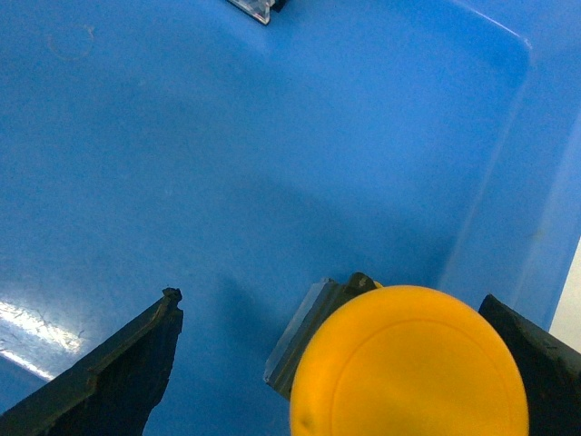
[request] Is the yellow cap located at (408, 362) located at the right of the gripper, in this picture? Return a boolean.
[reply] true
